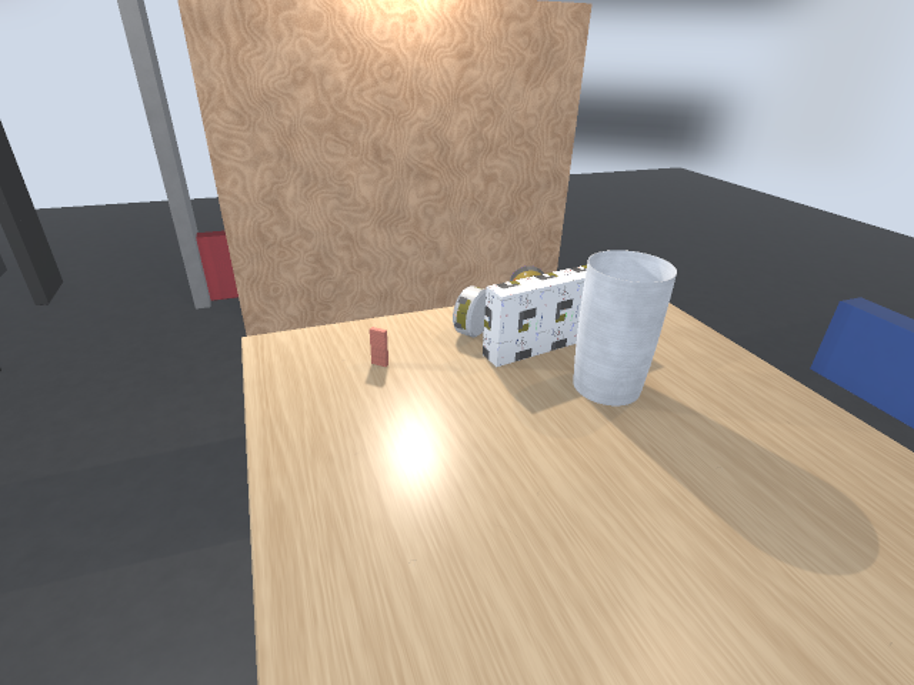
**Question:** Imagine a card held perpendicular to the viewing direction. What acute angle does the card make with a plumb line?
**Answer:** ~30°

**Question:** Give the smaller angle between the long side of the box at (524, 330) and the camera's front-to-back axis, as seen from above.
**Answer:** ~60°

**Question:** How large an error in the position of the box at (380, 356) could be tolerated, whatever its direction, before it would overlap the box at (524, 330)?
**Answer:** ~0.155 m

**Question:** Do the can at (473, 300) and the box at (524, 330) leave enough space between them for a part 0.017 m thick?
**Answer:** yes

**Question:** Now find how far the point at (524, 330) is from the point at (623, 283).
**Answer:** ~0.206 m

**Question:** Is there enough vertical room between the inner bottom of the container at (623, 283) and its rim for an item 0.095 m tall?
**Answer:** yes

